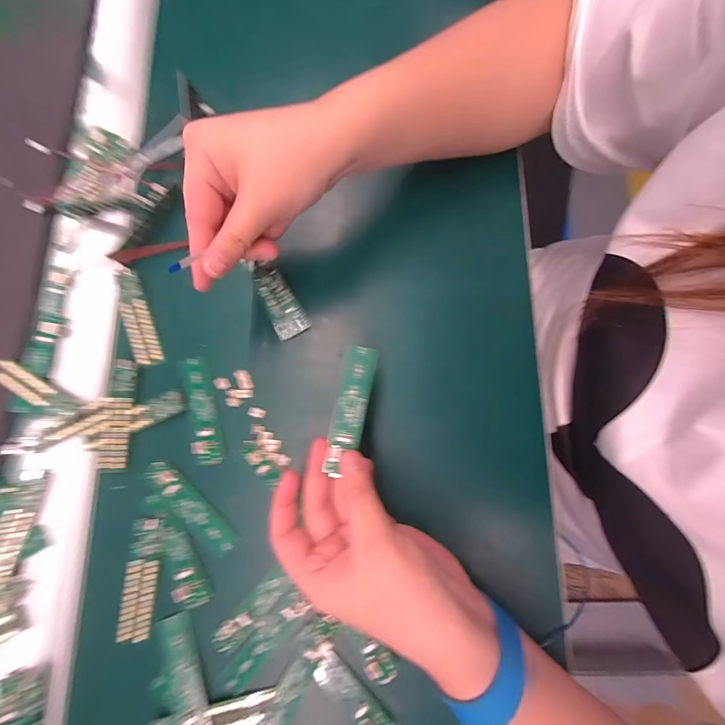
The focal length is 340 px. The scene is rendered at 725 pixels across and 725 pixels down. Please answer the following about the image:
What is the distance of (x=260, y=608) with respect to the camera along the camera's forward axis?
237 mm

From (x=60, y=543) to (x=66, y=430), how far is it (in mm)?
83

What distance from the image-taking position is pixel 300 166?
186 mm

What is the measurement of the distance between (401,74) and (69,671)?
1.472 ft

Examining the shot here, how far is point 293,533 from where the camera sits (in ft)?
0.67

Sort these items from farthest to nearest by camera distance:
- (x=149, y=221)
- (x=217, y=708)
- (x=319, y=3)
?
(x=319, y=3), (x=149, y=221), (x=217, y=708)

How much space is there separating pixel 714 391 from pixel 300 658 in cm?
28.9

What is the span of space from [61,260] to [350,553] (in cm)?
34.1

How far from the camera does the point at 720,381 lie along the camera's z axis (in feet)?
0.55

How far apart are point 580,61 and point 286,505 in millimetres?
340

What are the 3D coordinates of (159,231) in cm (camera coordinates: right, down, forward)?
(-17.4, -11.2, 29.1)

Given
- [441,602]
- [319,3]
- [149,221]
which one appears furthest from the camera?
[319,3]

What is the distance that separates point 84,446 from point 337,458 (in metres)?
0.20

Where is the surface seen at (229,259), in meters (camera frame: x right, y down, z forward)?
(-0.077, -0.060, 0.198)

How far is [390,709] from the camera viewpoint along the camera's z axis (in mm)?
227

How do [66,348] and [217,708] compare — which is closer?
[217,708]

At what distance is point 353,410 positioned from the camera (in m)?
0.22

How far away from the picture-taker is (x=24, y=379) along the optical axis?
26.7 cm

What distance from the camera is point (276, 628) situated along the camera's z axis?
0.768ft

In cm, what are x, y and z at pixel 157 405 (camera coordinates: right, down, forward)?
(-15.8, 3.3, 26.2)

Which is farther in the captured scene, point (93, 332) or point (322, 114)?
point (93, 332)

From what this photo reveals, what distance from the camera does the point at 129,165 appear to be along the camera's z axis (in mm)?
302

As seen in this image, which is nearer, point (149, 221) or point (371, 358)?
point (371, 358)
